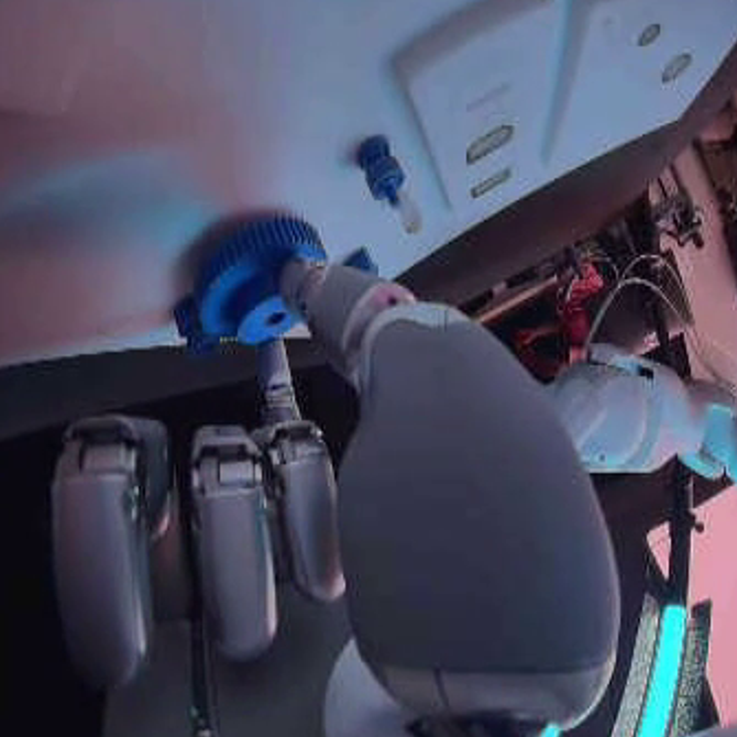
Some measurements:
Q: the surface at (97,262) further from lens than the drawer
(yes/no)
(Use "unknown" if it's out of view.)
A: unknown
